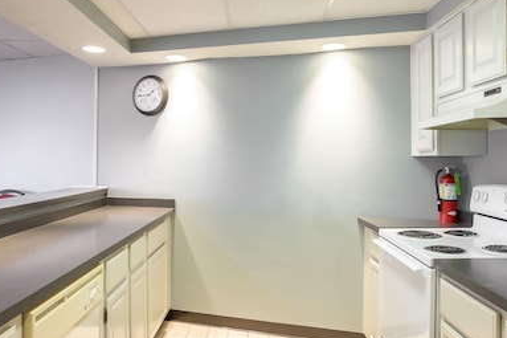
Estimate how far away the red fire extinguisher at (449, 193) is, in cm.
262.9
